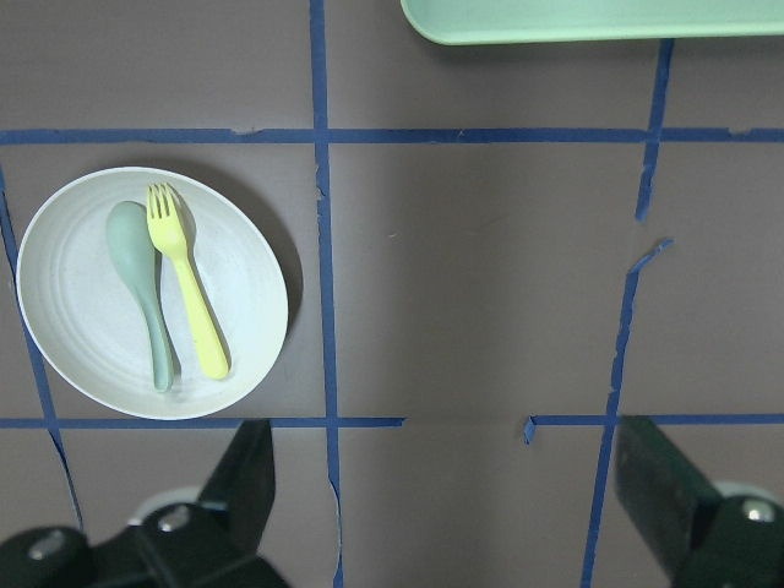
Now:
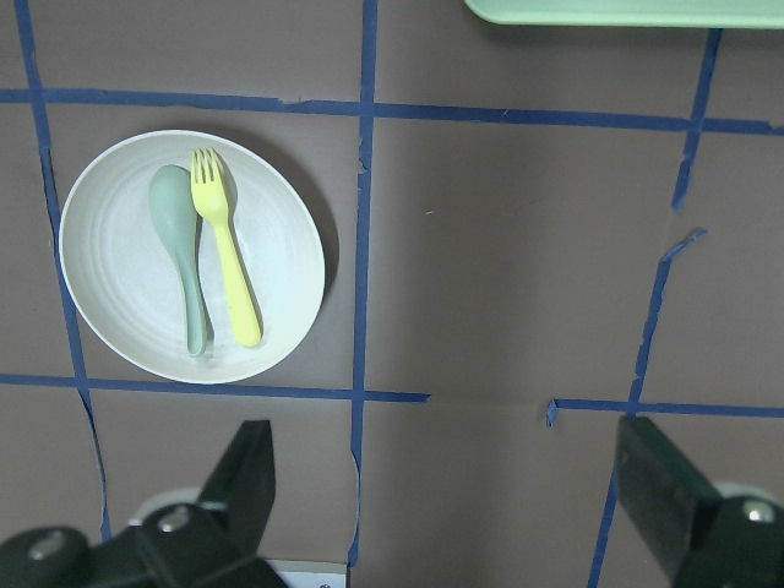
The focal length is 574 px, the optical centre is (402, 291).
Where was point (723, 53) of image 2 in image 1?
[676, 63]
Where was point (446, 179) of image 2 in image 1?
[406, 202]
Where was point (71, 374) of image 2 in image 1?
[40, 415]
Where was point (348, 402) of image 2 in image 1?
[323, 430]
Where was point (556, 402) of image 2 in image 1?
[533, 419]
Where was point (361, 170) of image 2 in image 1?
[320, 197]
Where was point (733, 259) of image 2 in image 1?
[701, 267]
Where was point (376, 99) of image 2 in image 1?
[330, 125]
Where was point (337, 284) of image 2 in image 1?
[303, 312]
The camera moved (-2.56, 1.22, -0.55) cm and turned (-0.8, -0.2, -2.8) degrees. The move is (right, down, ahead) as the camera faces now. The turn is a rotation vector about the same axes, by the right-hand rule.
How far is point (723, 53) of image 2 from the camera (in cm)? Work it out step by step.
In image 1: (676, 63)
Lens distortion: small
Corrected for the turn = (676, 63) rotated by (0.8, 0.2, 2.8) degrees = (691, 67)
Parallax in x = 691 − 723 = -32 px
Pixels from centre = 691 − 402 = 289 px
Depth = (focal length × move right − pixels from centre × move ahead) / parallax = (574 × (-2.56) − 289 × (-0.55)) / (-32) = (-1469.44 − (-158.95)) / (-32) = -1310.49 / (-32) = 41.0 cm
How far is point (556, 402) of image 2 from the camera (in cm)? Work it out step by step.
In image 1: (533, 419)
Lens distortion: small
Corrected for the turn = (533, 419) rotated by (0.8, 0.2, 2.8) degrees = (528, 417)
Parallax in x = 528 − 556 = -28 px
Pixels from centre = 528 − 402 = 126 px
Depth = (focal length × move right − pixels from centre × move ahead) / parallax = (574 × (-2.56) − 126 × (-0.55)) / (-28) = (-1469.44 − (-69.3)) / (-28) = -1400.14 / (-28) = 50.0 cm
